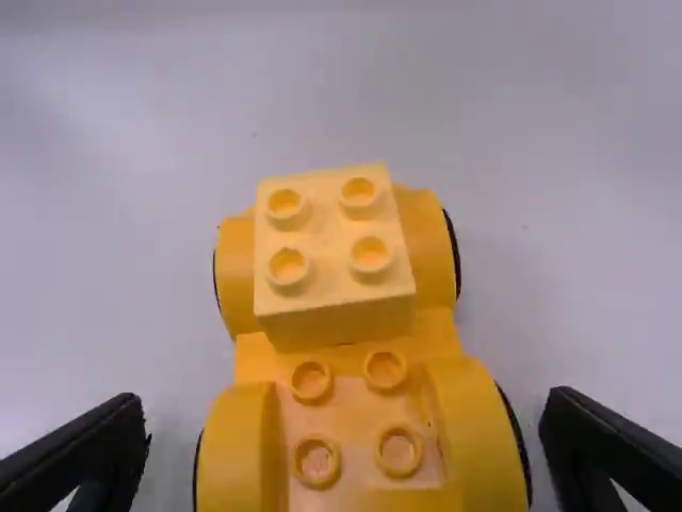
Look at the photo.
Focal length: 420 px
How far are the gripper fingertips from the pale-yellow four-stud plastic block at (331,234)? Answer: ~4.1 cm
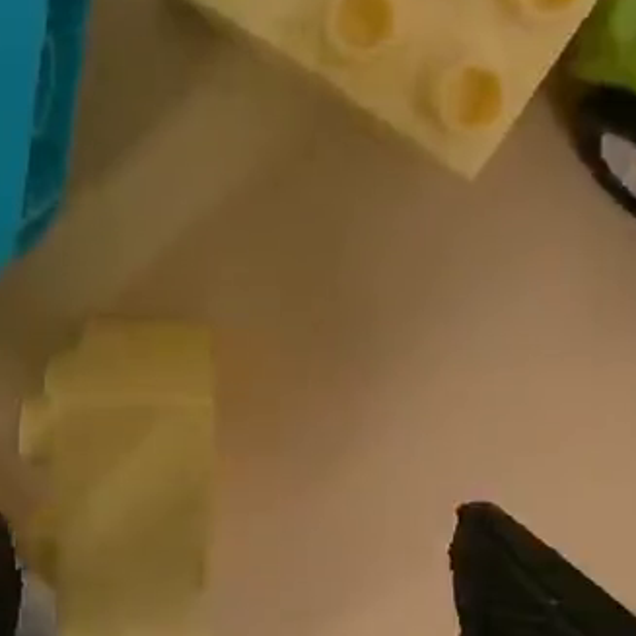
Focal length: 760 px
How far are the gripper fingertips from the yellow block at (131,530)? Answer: ~1.4 cm
